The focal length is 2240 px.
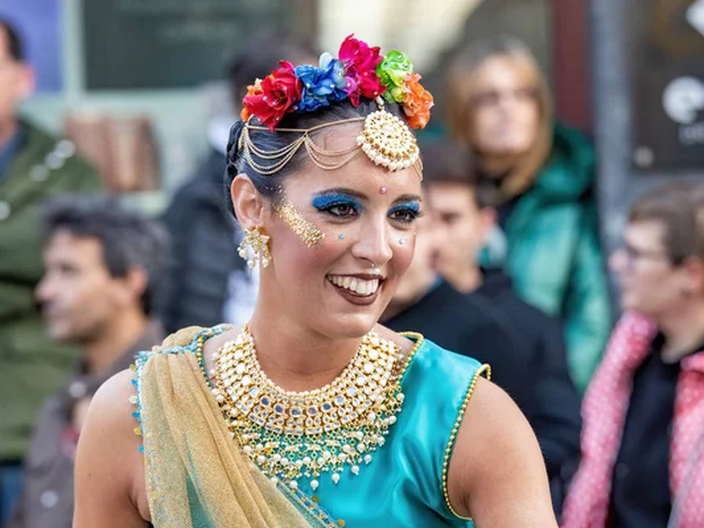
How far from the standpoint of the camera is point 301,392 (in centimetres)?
416

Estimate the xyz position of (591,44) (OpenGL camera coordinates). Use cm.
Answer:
(101, 93, -943)

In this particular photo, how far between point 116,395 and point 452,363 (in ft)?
2.08

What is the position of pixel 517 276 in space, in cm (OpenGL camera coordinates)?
(62, -5, -838)

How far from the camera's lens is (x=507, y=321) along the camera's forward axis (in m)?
6.55

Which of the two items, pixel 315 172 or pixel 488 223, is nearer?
pixel 315 172

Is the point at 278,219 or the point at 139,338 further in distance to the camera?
the point at 139,338

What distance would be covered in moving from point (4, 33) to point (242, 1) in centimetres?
127

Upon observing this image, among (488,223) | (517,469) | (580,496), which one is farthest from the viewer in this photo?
(488,223)

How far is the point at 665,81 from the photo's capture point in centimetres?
910

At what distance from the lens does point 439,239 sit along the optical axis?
721 centimetres

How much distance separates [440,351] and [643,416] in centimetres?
235

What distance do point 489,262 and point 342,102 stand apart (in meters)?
4.18

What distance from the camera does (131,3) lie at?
1002 cm

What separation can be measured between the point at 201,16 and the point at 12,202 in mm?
1661

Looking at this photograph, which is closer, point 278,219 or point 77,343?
point 278,219

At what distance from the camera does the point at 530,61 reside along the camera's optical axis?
8.80 meters

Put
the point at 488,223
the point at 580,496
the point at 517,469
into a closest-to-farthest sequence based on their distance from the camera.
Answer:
1. the point at 517,469
2. the point at 580,496
3. the point at 488,223

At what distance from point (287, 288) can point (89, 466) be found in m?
0.51

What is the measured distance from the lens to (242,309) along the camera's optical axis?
7663 mm

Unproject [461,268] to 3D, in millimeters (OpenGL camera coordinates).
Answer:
(367, -15, -7490)

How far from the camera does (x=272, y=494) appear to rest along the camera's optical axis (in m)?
4.03

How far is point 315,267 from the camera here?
155 inches
